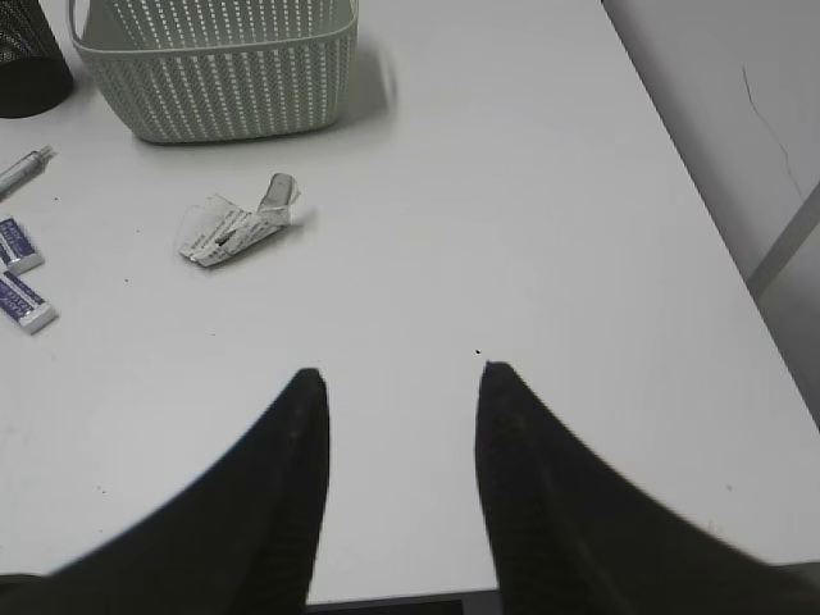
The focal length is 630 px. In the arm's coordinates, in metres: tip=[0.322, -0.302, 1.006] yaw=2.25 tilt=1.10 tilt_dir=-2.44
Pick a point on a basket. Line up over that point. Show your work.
Basket: pixel (188, 71)
Where the gripper would land: below the picture
Gap right in the picture ~ -0.152 m
Gap up in the picture ~ 0.343 m
Picture right, in the arm's axes = (cos(yaw), sin(yaw)) = (cos(2.25), sin(2.25)) = (-0.628, 0.778)
Picture up, in the arm's axes = (-sin(yaw), cos(yaw)) = (-0.778, -0.628)
Move = gap right * picture right + gap up * picture up = -0.152 * (-0.628, 0.778) + 0.343 * (-0.778, -0.628) = (-0.171, -0.334) m
Goal = tip + move = (0.322, -0.302) + (-0.171, -0.334) = (0.151, -0.636) m
Length of the move = sqrt((-0.171)**2 + (-0.334)**2) = 0.375 m
Lined up before moving (within 0.02 m)? 0.375 >= 0.02, so no
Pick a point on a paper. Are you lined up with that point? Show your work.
Paper: pixel (223, 229)
Where the gripper would land: below the picture
Gap right in the picture ~ -0.127 m
Gap up in the picture ~ 0.247 m
Picture right, in the arm's axes = (cos(yaw), sin(yaw)) = (cos(2.25), sin(2.25)) = (-0.628, 0.778)
Picture up, in the arm's axes = (-sin(yaw), cos(yaw)) = (-0.778, -0.628)
Move = gap right * picture right + gap up * picture up = -0.127 * (-0.628, 0.778) + 0.247 * (-0.778, -0.628) = (-0.112, -0.254) m
Goal = tip + move = (0.322, -0.302) + (-0.112, -0.254) = (0.210, -0.556) m
Length of the move = sqrt((-0.112)**2 + (-0.254)**2) = 0.278 m
Lined up (within 0.02 m)? 0.278 >= 0.02, so no
